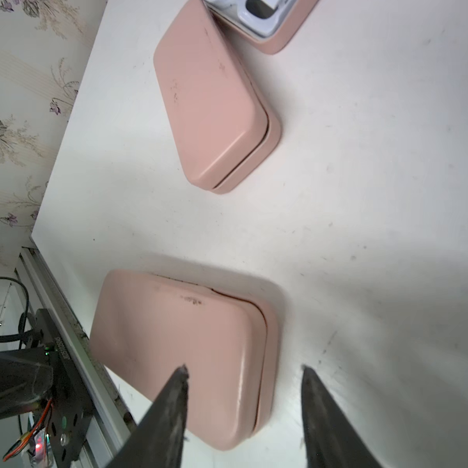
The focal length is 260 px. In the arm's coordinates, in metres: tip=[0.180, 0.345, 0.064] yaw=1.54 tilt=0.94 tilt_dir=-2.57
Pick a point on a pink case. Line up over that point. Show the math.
Pink case: pixel (164, 324)
Where the gripper would land: (303, 360)
Gap right in the picture ≈ -0.085 m
Gap up in the picture ≈ 0.015 m
Picture right, in the arm's axes = (cos(yaw), sin(yaw)) = (cos(1.54), sin(1.54)) = (0.031, 1.000)
Picture up, in the arm's axes = (-sin(yaw), cos(yaw)) = (-1.000, 0.031)
Move = gap right × picture right + gap up × picture up = -0.085 × (0.031, 1.000) + 0.015 × (-1.000, 0.031) = (-0.018, -0.085) m
Target = tip + move = (0.180, 0.345) + (-0.018, -0.085) = (0.162, 0.260) m
Length of the move = √((-0.018)² + (-0.085)²) = 0.087 m
Already lined up (within 0.02 m)? 0.087 ≥ 0.02, so no
